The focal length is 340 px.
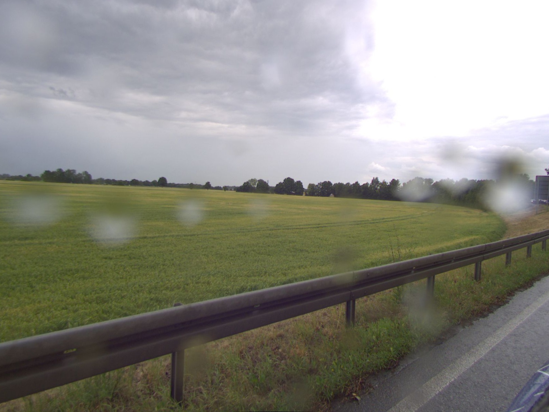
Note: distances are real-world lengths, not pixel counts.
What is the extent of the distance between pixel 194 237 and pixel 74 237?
6251 mm

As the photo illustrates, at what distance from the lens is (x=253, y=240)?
20055 millimetres

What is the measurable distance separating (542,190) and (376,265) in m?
71.2

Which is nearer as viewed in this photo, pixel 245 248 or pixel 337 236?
pixel 245 248

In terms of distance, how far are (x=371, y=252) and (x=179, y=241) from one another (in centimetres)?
1025

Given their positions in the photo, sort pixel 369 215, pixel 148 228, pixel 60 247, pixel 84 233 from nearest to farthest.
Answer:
1. pixel 60 247
2. pixel 84 233
3. pixel 148 228
4. pixel 369 215

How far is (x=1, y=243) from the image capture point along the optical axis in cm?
1554

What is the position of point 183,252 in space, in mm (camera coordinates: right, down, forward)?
(-4205, 2037, 15698)

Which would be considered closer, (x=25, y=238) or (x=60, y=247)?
(x=60, y=247)

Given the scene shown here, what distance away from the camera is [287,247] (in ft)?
60.1

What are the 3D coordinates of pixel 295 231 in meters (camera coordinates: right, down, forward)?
(1.63, 1.92, 26.53)

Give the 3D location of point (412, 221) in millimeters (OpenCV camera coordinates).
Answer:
(17943, 1967, 44230)

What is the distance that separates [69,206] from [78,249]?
97.3 ft

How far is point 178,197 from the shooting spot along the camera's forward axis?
79318 millimetres

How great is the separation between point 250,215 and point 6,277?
31.9 m

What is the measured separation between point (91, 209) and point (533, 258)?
132 feet

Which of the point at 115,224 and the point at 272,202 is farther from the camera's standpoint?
the point at 272,202

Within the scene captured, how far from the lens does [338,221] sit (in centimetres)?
3753

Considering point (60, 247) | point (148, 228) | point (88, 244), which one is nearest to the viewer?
point (60, 247)

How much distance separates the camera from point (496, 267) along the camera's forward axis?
700 cm

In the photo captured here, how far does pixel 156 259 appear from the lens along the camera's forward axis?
13.2m

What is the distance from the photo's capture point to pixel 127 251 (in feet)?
48.2

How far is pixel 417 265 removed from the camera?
1543cm
